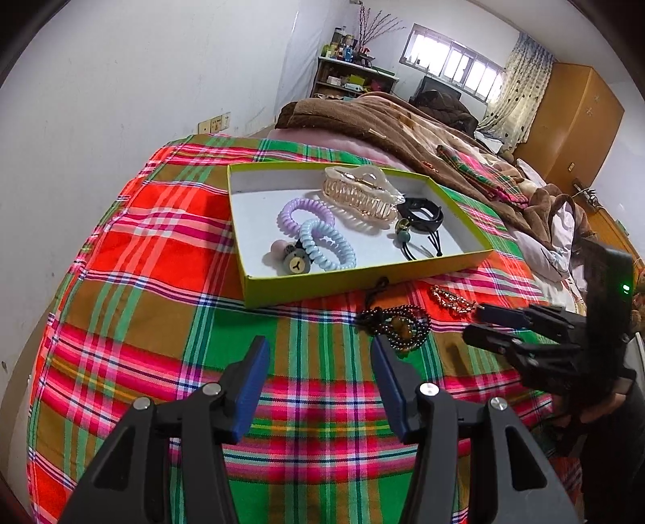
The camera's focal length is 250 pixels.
1. Is the surface at (467,138) more in the foreground than the surface at (265,334)?
(A) No
(B) Yes
(A) No
2. Is the surface at (310,80) more in the foreground than the surface at (116,174)?
(A) Yes
(B) No
(B) No
3. Is the surface at (337,130) more in the foreground than the surface at (167,365)?
(A) No
(B) Yes
(A) No
4. For this image, determine the depth of the surface at (374,356).
(A) 158mm
(B) 103mm
(B) 103mm
5. Report the point-to-point distance between the surface at (167,365) and the surface at (467,138).
(A) 2015mm
(B) 2874mm
(A) 2015mm
6. What is the distance between the surface at (374,356) and the surface at (116,174), measured point to point?
(A) 504mm
(B) 271mm
(C) 937mm
(D) 1742mm
(C) 937mm
